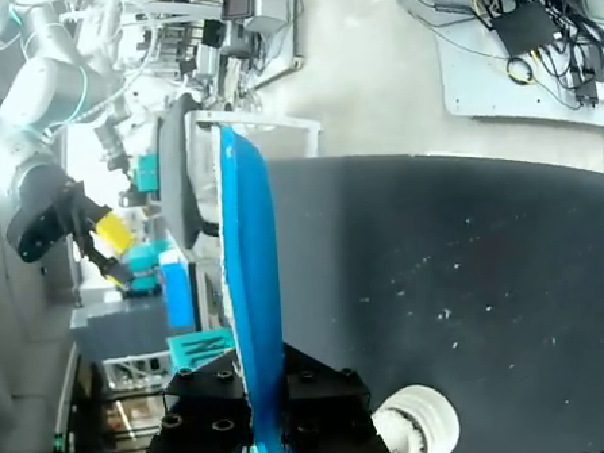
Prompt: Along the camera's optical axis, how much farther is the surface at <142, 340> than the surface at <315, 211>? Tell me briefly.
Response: Estimated 3.9 feet.

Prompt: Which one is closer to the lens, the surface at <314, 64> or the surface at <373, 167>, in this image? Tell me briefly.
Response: The surface at <373, 167> is nearer the lens.

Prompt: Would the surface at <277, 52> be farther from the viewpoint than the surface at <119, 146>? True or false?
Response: True.

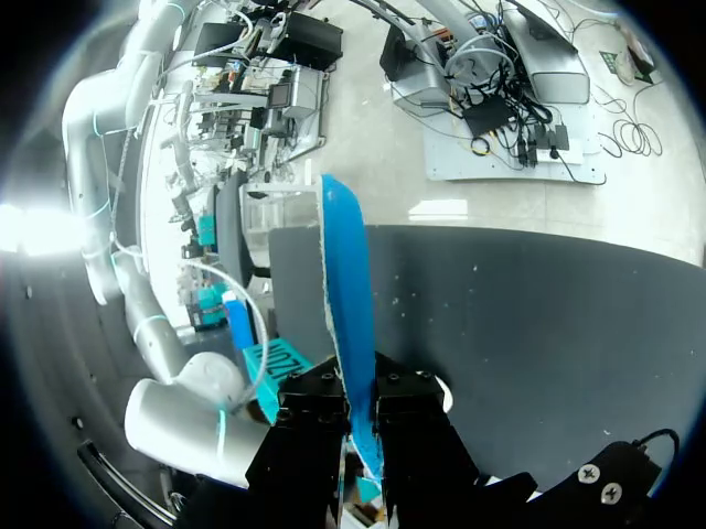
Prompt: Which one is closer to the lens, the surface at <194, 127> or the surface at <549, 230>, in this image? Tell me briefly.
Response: The surface at <549, 230> is nearer the lens.

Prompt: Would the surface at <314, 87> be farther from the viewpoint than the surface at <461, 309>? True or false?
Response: True.

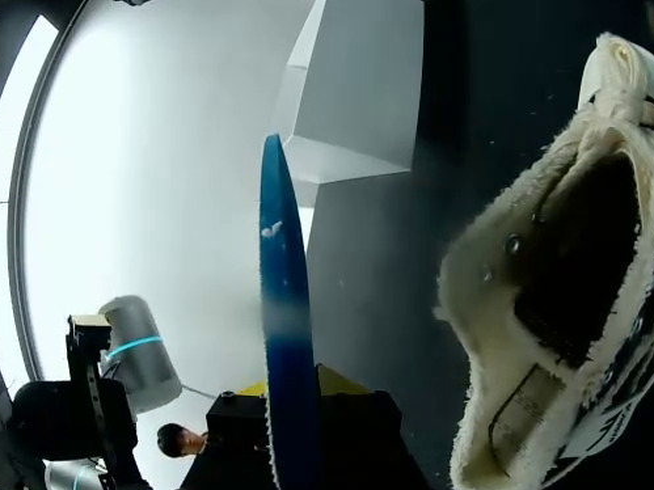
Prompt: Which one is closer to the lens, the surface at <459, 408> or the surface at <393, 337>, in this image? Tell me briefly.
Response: The surface at <459, 408> is nearer the lens.

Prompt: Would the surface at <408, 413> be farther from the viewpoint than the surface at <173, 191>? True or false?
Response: False.

